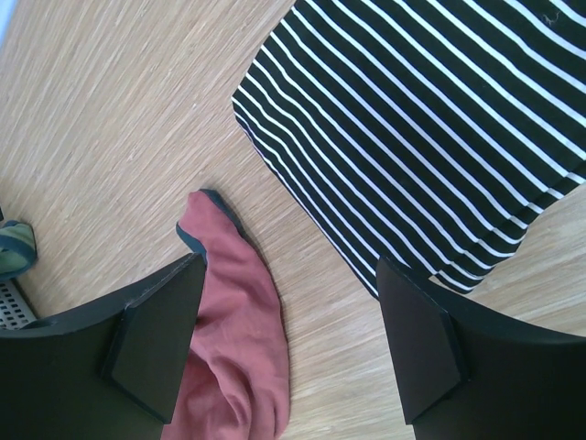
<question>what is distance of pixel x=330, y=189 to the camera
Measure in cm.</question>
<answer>around 21.5 cm</answer>
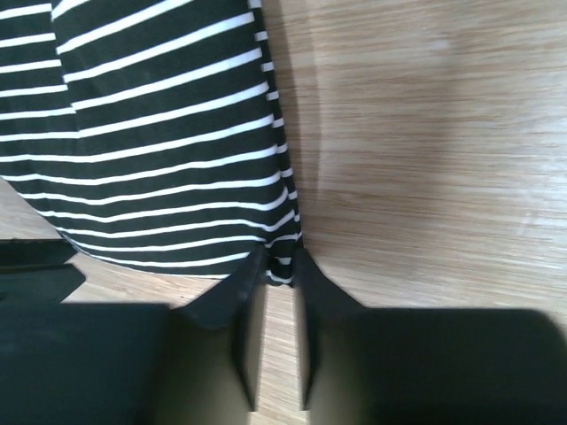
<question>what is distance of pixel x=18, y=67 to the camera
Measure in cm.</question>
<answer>around 15.2 cm</answer>
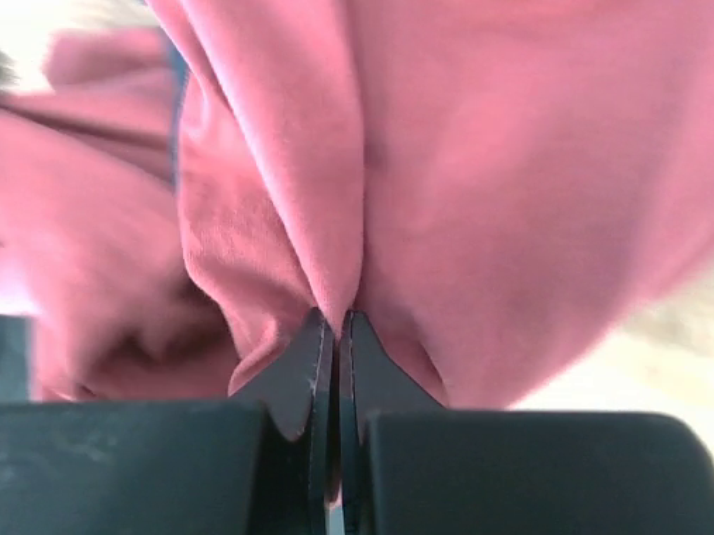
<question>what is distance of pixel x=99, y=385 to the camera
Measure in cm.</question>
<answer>around 16.5 cm</answer>
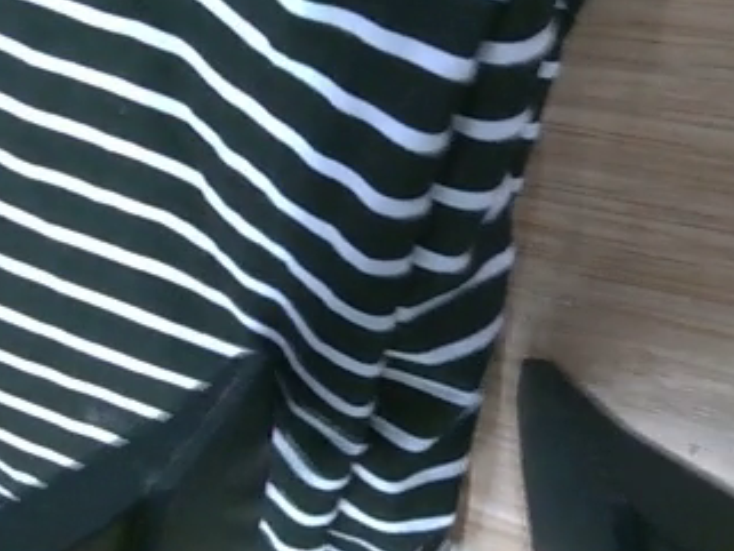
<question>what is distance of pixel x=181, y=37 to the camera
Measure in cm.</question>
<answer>around 13.1 cm</answer>
